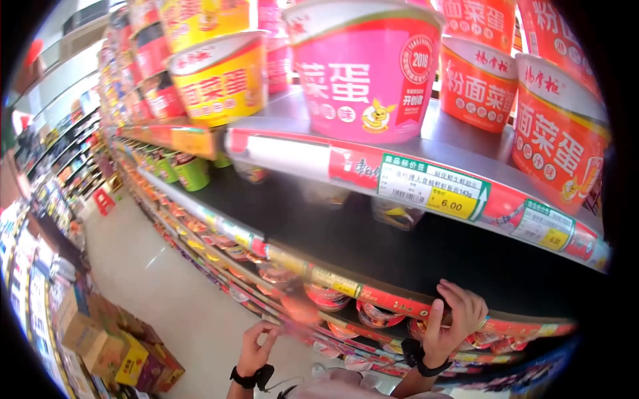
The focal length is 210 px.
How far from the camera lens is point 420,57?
95 mm

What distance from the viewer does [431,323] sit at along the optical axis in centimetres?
20.2

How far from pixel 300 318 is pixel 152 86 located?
0.776m

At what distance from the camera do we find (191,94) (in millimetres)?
193

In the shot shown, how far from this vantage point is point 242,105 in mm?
222

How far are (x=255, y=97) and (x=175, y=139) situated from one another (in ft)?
0.582

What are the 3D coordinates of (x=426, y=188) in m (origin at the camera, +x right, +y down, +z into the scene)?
(0.087, -0.005, 0.129)

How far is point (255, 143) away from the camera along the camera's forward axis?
7.76 inches

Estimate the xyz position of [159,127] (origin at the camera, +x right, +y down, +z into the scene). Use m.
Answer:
(-0.301, -0.140, 0.324)

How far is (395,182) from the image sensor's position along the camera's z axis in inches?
5.53

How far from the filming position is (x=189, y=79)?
193 millimetres

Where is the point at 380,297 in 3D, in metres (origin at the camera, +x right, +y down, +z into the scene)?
(0.116, 0.159, 0.273)

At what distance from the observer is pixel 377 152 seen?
0.142m

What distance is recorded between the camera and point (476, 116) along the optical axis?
6.89 inches

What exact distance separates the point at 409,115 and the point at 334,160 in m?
0.070
